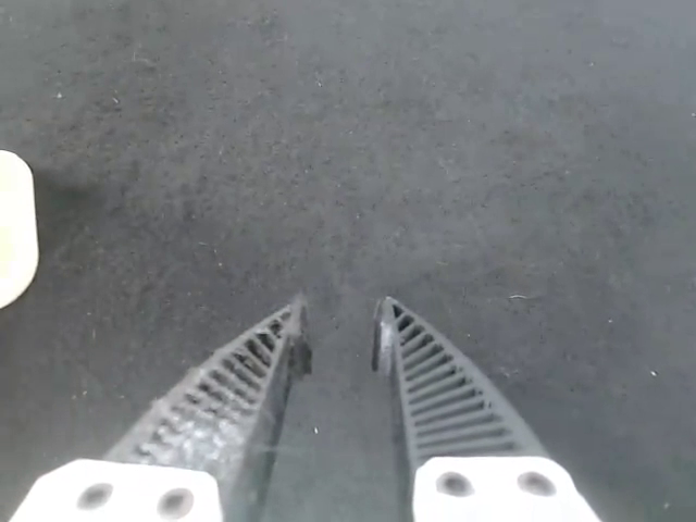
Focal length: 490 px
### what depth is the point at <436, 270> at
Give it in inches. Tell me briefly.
The range from the camera to the point at <436, 270> is 7 inches.

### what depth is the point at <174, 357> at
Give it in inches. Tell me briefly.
The range from the camera to the point at <174, 357> is 7 inches.

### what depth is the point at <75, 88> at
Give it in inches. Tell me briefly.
The range from the camera to the point at <75, 88> is 9 inches.

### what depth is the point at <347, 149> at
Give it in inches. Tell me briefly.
The range from the camera to the point at <347, 149> is 8 inches.

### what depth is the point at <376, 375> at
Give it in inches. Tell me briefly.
The range from the camera to the point at <376, 375> is 7 inches.

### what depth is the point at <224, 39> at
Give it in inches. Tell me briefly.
The range from the camera to the point at <224, 39> is 9 inches.

